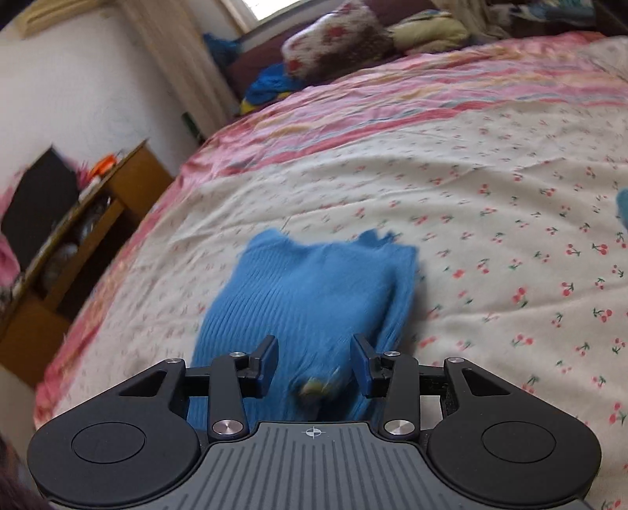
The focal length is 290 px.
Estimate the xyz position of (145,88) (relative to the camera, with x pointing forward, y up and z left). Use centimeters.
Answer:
(175.3, 150.1, 139.4)

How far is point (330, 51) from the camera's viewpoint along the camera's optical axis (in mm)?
1219

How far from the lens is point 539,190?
241 mm

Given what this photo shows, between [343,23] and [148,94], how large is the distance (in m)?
1.673

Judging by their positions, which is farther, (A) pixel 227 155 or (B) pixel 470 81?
(A) pixel 227 155

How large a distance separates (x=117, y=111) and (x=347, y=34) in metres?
1.695

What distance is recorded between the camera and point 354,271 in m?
0.200

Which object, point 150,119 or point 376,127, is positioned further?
point 150,119

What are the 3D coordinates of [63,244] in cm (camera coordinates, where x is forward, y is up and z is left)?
(99.0, 12.5, 117.3)

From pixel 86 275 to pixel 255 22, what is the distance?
2.180 m

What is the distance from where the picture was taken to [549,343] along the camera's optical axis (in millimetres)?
161

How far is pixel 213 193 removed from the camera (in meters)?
0.602

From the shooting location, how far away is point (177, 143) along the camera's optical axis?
2121mm

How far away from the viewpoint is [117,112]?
1.577m

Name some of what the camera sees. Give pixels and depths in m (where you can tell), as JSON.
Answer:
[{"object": "garment", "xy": [314, 290]}, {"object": "yellow-trimmed cuff", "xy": [318, 387], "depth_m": 0.144}]

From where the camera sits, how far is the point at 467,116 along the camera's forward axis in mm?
403

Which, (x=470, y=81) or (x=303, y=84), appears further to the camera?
(x=303, y=84)

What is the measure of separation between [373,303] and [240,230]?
35.1cm
